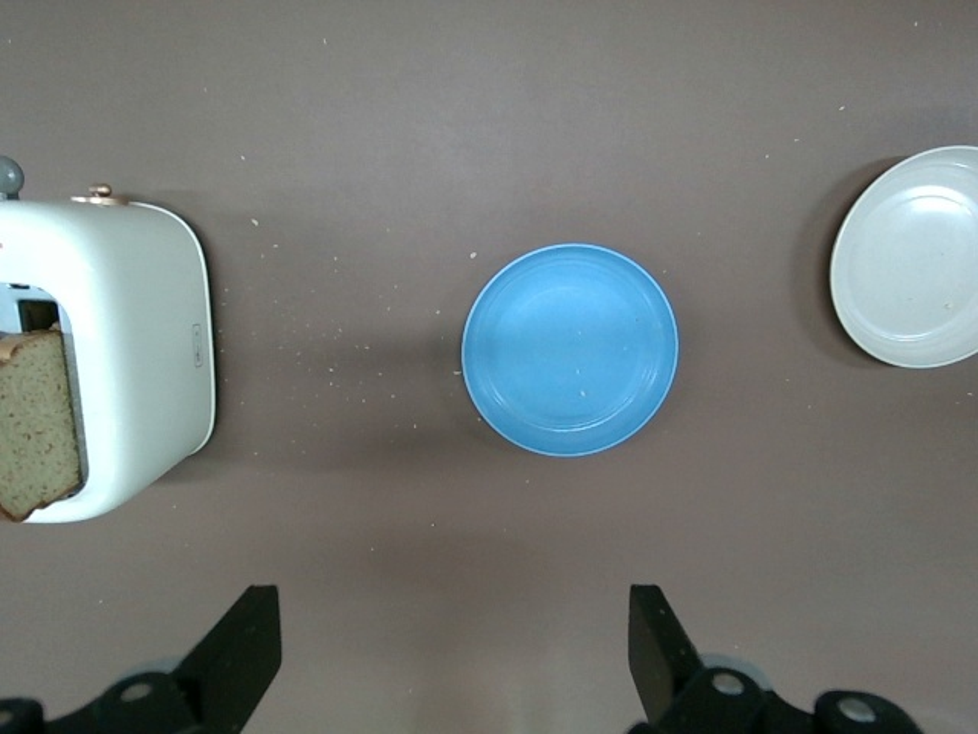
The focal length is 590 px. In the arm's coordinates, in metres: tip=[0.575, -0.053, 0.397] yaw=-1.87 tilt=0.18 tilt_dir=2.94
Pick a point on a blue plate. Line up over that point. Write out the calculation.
Blue plate: at (572, 337)
Spot straight below the gripper: (473, 327)
Error right in the image ≈ 0.092 m
Error up in the image ≈ -0.014 m
Image right, in the arm's axes = (cos(yaw), sin(yaw)) = (cos(-1.87), sin(-1.87)) = (-0.295, -0.956)
Image up, in the arm's axes = (-sin(yaw), cos(yaw)) = (0.956, -0.295)
Move = error right × image right + error up × image up = 0.092 × (-0.295, -0.956) + (-0.014) × (0.956, -0.295) = (-0.041, -0.084) m
Goal = tip + move = (0.575, -0.053) + (-0.041, -0.084) = (0.534, -0.137) m
Length of the move = √((-0.041)² + (-0.084)²) = 0.093 m
Lined up before the move (within 0.02 m)? 0.093 ≥ 0.02, so no
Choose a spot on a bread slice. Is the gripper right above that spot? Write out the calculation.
Bread slice: at (38, 442)
Spot straight below the gripper: (473, 327)
Error right in the image ≈ -0.276 m
Error up in the image ≈ -0.032 m
Image right, in the arm's axes = (cos(yaw), sin(yaw)) = (cos(-1.87), sin(-1.87)) = (-0.295, -0.956)
Image up, in the arm's axes = (-sin(yaw), cos(yaw)) = (0.956, -0.295)
Move = error right × image right + error up × image up = -0.276 × (-0.295, -0.956) + (-0.032) × (0.956, -0.295) = (0.051, 0.273) m
Goal = tip + move = (0.575, -0.053) + (0.051, 0.273) = (0.626, 0.220) m
Length of the move = √(0.051² + 0.273²) = 0.278 m
Lined up (within 0.02 m)? 0.278 ≥ 0.02, so no
